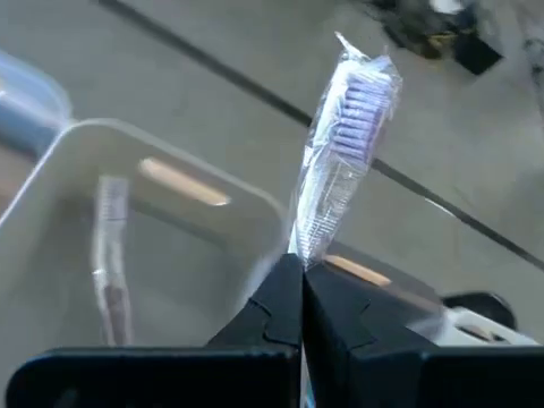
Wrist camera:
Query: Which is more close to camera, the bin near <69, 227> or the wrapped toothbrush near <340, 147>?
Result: wrapped toothbrush
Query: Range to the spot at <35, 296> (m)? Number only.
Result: 0.211
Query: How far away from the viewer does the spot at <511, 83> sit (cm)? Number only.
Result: 310.6
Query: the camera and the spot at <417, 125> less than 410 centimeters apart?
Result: yes
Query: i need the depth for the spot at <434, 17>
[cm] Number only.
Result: 264.8
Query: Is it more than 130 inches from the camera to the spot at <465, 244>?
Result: no
